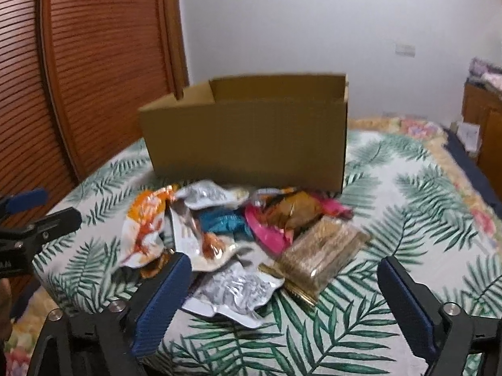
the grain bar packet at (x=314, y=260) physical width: 0.05m
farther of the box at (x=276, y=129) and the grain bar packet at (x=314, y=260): the box
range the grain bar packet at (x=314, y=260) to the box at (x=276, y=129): 0.16m
